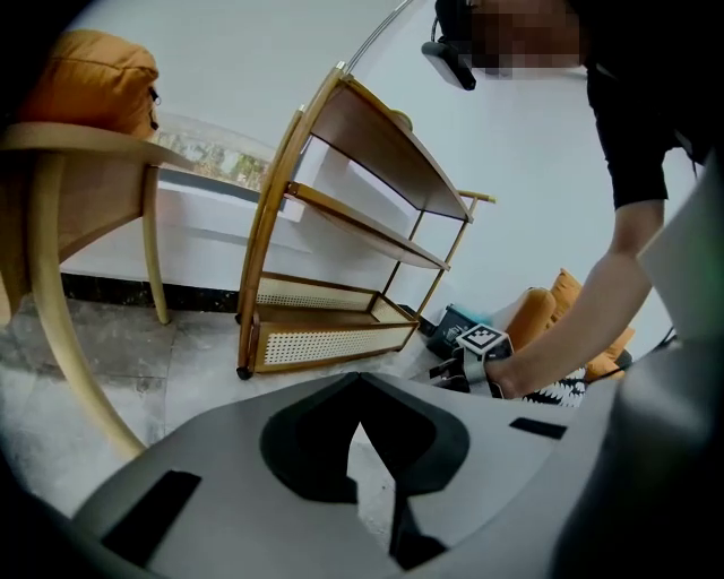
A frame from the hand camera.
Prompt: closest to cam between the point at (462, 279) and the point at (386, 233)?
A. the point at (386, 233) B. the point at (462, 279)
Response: A. the point at (386, 233)

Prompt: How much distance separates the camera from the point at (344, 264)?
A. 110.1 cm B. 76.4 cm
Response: B. 76.4 cm

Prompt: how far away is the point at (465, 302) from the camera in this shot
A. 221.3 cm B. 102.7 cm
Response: B. 102.7 cm

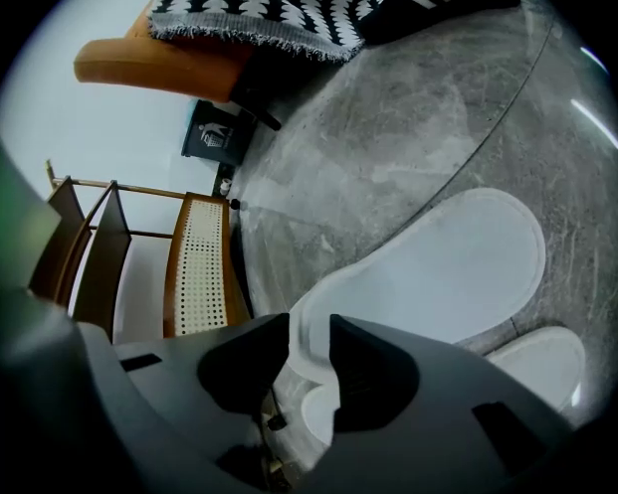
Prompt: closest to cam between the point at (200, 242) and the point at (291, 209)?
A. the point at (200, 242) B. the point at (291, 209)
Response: B. the point at (291, 209)

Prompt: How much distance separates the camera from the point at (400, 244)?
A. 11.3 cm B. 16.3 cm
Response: A. 11.3 cm

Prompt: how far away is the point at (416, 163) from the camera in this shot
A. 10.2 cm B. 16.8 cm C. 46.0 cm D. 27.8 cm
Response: A. 10.2 cm

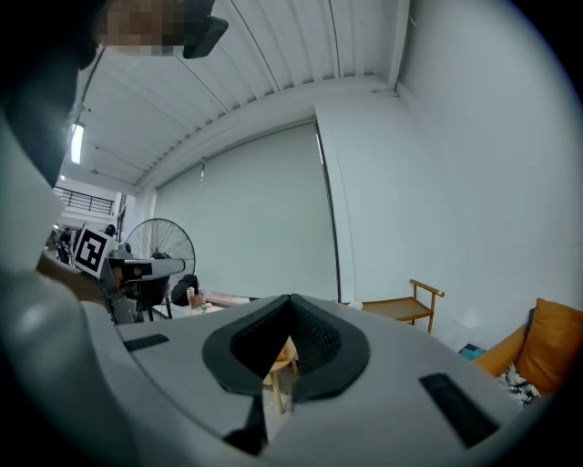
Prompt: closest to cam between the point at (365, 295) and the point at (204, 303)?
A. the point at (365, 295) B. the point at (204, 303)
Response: A. the point at (365, 295)

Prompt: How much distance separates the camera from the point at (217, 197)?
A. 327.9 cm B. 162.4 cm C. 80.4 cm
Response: B. 162.4 cm

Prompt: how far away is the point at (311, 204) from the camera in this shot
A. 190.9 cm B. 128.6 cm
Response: B. 128.6 cm

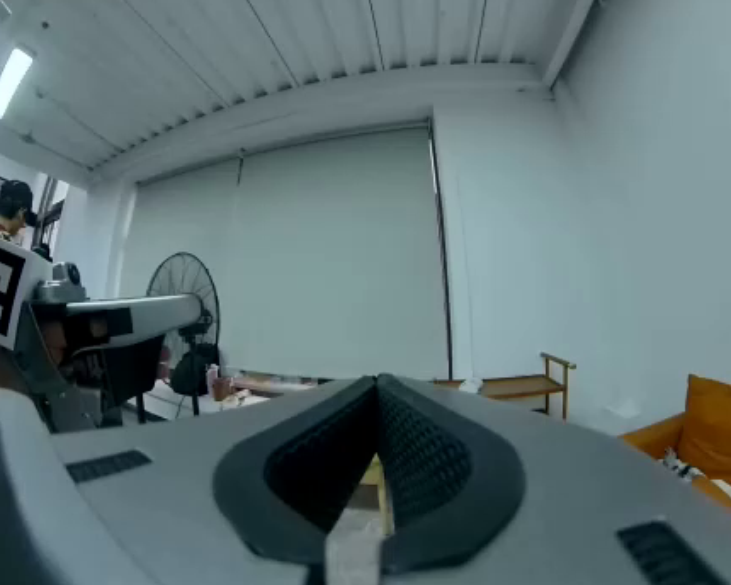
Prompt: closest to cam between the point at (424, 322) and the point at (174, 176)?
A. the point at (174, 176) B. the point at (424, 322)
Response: B. the point at (424, 322)

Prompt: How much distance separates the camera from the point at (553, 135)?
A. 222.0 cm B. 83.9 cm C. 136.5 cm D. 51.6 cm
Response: C. 136.5 cm

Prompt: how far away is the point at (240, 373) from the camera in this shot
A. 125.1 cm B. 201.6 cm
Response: B. 201.6 cm

